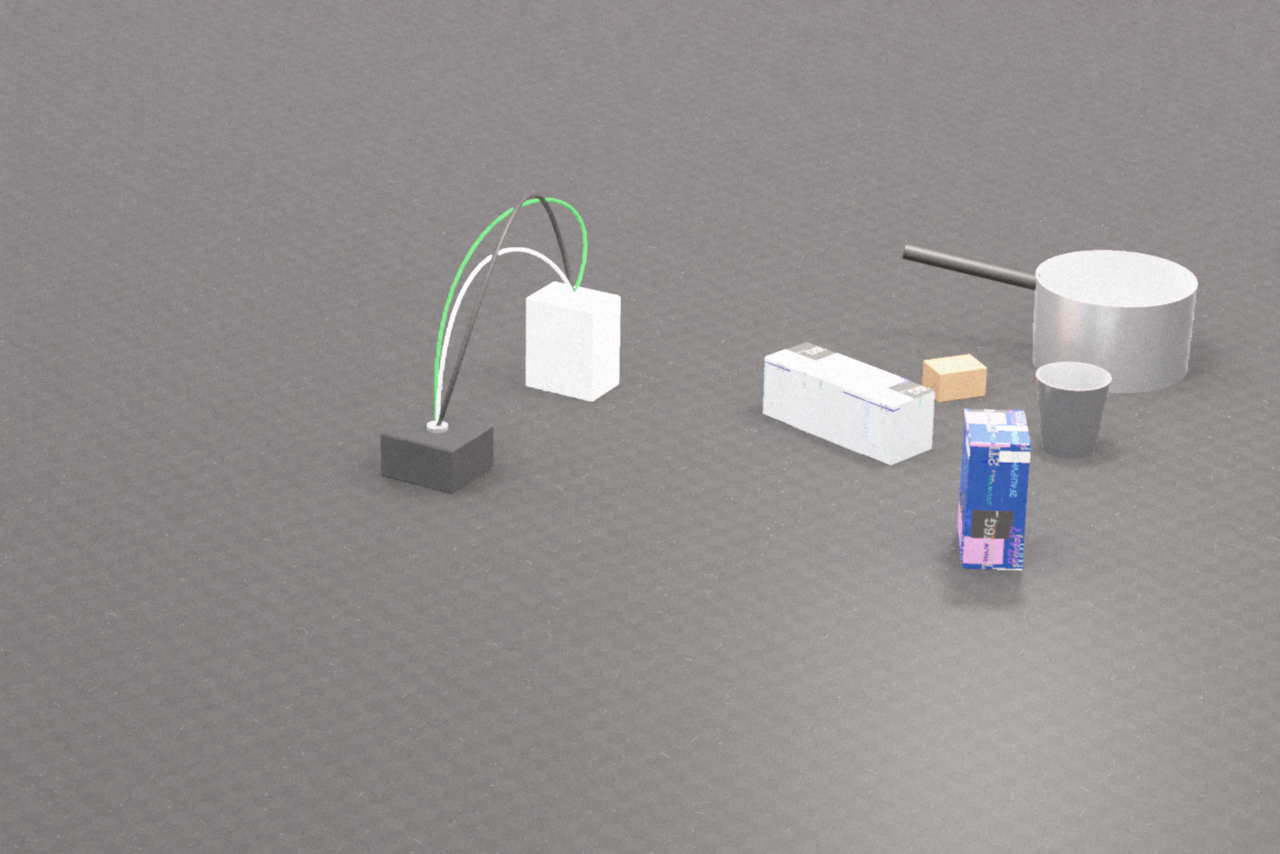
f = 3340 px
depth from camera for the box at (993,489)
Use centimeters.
361cm
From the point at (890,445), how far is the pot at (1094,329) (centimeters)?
36cm
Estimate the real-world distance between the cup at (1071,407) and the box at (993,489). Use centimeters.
32cm
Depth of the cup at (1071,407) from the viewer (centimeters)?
389cm
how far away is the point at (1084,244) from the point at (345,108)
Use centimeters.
120cm
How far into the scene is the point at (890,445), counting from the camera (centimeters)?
389cm
